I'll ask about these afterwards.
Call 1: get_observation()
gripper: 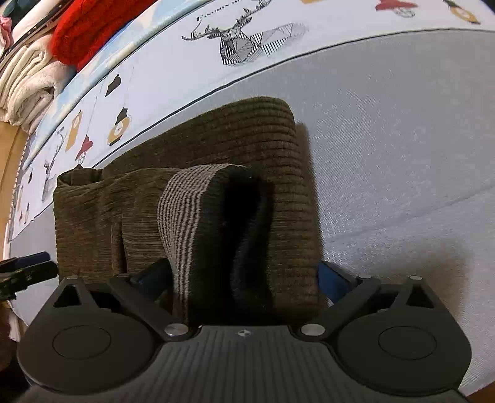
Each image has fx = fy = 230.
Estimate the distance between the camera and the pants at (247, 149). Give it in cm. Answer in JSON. {"result_cm": 14.4}
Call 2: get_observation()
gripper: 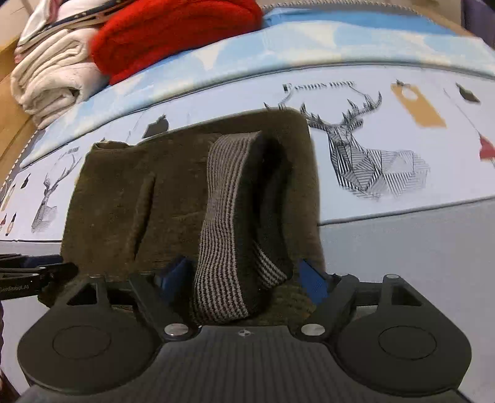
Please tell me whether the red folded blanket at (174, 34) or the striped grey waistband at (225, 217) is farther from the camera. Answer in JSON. {"result": "red folded blanket"}
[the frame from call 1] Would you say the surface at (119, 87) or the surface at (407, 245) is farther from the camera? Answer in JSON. {"result": "surface at (119, 87)"}
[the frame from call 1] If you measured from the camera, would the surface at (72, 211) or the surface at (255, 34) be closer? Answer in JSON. {"result": "surface at (72, 211)"}
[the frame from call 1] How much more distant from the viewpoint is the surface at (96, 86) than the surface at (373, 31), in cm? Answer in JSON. {"result_cm": 29.6}
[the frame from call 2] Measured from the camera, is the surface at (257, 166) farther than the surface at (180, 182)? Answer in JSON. {"result": false}
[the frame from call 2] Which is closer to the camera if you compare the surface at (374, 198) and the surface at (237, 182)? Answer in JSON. {"result": "surface at (237, 182)"}
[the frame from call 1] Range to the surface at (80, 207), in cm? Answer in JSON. {"result_cm": 21.0}
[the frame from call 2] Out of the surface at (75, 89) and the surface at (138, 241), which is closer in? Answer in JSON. {"result": "surface at (138, 241)"}
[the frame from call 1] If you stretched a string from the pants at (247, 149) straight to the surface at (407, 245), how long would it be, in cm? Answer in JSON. {"result_cm": 13.2}
